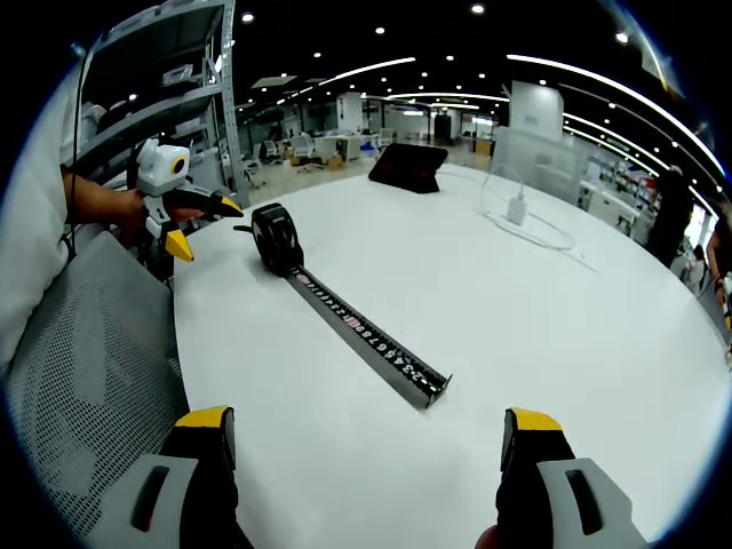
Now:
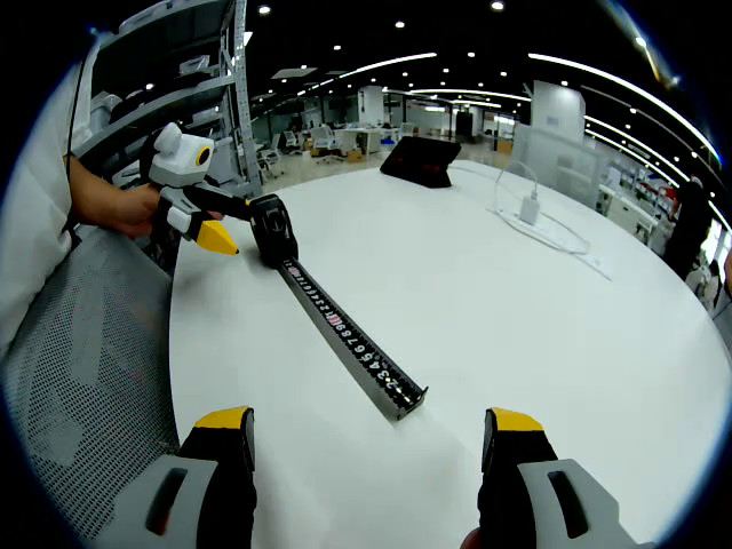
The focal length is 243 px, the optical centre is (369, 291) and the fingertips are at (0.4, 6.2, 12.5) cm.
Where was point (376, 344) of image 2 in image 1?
[397, 342]
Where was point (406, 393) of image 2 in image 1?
[432, 383]
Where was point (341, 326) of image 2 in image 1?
[360, 328]
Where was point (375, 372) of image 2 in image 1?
[400, 367]
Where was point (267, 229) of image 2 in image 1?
[274, 237]
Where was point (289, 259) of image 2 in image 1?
[296, 266]
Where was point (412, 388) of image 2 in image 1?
[436, 378]
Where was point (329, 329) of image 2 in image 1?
[349, 331]
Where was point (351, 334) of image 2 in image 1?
[371, 334]
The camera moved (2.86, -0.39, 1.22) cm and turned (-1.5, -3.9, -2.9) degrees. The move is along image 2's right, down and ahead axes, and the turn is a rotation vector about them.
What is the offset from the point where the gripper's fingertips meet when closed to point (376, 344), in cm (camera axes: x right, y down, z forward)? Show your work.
Match in image 1: (397, 342)
Lens distortion: small
Corrected for the turn = (397, 342) rotated by (1.5, 3.9, 2.9) degrees = (411, 338)
Disparity in x = 411 - 376 = 35 px
Pixels from centre = 411 - 369 = 42 px
Depth = (focal length * move right - pixels from centre * move ahead) / disparity = (243 * 2.86 - 42 * 1.22) / 35 = (694.98 - 51.24) / 35 = 643.74 / 35 = 18.4 cm
Right of the camera = (x - centre x) * depth / focal length = (376 - 369) * 18.4 / 243 = 0.5 cm
Down from the camera = (y - centre y) * depth / focal length = (344 - 291) * 18.4 / 243 = 4.0 cm
Offset = (right, down, depth) - fingertips = (0.5, 4.0, 18.4) - (0.4, 6.2, 12.5) = (0.1, -2.2, 5.9) cm
Between the fingers? no
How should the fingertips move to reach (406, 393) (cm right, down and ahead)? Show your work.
Match in image 1: (432, 383)
Lens distortion: small
Corrected for the turn = (432, 383) rotated by (1.5, 3.9, 2.9) degrees = (445, 381)
Disparity in x = 445 - 406 = 39 px
Pixels from centre = 445 - 369 = 76 px
Depth = (focal length * move right - pixels from centre * move ahead) / disparity = (243 * 2.86 - 76 * 1.22) / 39 = (694.98 - 92.72) / 39 = 602.26 / 39 = 15.4 cm
Right of the camera ≈ 2.6 cm
Down from the camera ≈ 6.9 cm
Offset = (right, down, depth) - fingertips = (2.6, 6.9, 15.4) - (0.4, 6.2, 12.5) = (2.2, 0.7, 2.9) cm
Between the fingers? no
